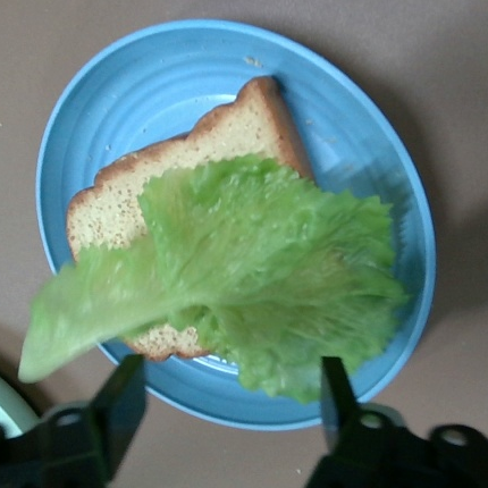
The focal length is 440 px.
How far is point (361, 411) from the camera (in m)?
0.12
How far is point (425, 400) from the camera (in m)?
0.22
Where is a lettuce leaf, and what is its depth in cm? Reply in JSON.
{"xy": [268, 261], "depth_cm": 16.3}
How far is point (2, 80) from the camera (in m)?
0.25
